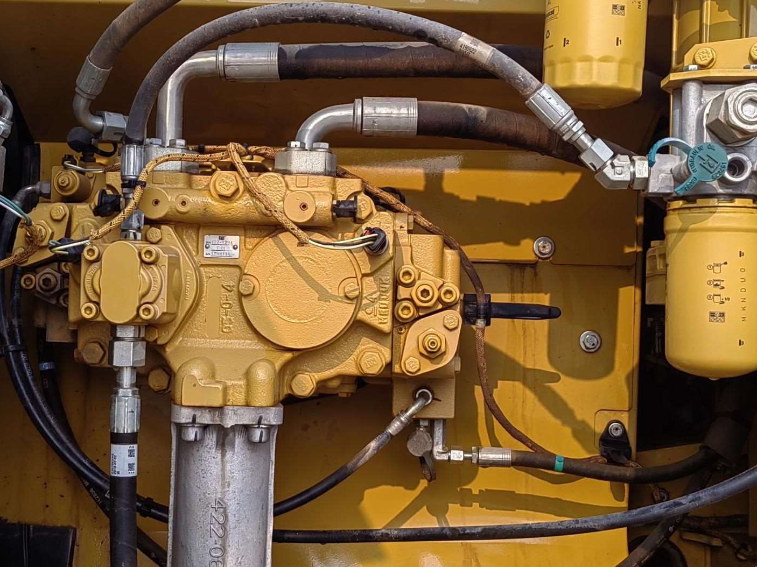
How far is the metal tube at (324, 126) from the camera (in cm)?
109.5
